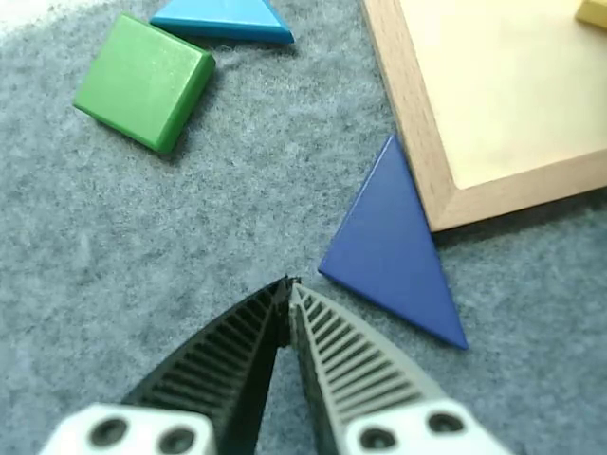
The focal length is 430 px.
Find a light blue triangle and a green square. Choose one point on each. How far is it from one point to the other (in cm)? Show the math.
Light blue triangle: pixel (223, 19), depth ≈ 13.5 cm
Green square: pixel (143, 80), depth ≈ 13.6 cm
Offset in the image plane ≈ 3.2 cm
Depth offset = 13.6 - 13.5 = 0.1 cm
Distance = √(offset in the image plane² + depth offset²) = √(3.2² + 0.1²) = 3.2 cm
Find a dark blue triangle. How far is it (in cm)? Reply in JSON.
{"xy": [394, 250], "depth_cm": 12.3}
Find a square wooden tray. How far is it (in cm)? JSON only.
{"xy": [414, 105], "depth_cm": 13.1}
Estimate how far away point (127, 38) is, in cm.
13.7
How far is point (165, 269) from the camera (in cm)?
14.2
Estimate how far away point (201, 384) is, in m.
0.089
